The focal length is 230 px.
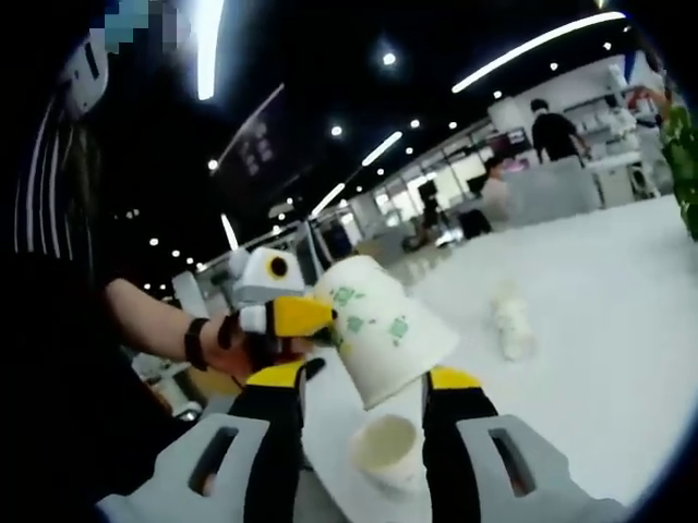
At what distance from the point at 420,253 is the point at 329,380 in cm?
518.4

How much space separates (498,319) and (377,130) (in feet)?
14.418

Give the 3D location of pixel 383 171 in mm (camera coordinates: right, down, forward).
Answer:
(559, -2371, 5491)

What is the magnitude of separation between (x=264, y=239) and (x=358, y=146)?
3306 mm

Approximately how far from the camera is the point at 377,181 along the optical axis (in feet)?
18.372

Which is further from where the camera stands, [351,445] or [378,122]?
[378,122]

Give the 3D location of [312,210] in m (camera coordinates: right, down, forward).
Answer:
(-1.305, -1.469, 6.007)

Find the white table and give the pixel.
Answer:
(590,327)

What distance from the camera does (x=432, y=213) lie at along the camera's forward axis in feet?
17.057

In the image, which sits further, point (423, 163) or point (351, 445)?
point (423, 163)

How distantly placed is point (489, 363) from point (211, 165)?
3.620 meters

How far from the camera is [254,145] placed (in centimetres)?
69.5

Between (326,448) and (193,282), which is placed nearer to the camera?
(326,448)

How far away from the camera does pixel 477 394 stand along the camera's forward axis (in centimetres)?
7.0

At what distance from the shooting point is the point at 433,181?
15.008 feet

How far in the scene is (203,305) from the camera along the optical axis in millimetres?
4988

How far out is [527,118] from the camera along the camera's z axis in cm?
301.6

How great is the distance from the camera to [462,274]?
2.590 feet
